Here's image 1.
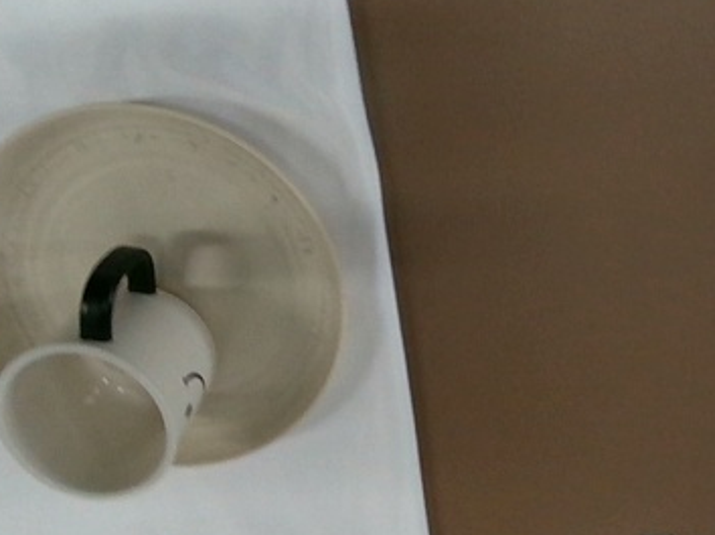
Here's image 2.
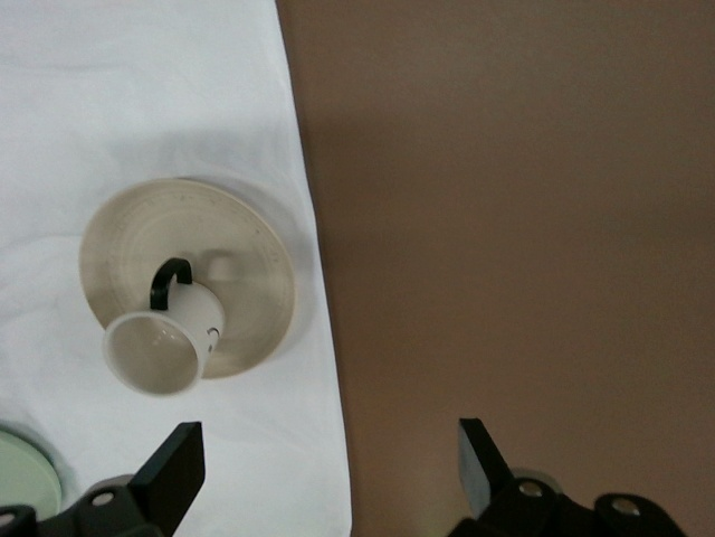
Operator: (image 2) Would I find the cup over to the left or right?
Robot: left
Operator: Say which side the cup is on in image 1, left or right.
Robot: left
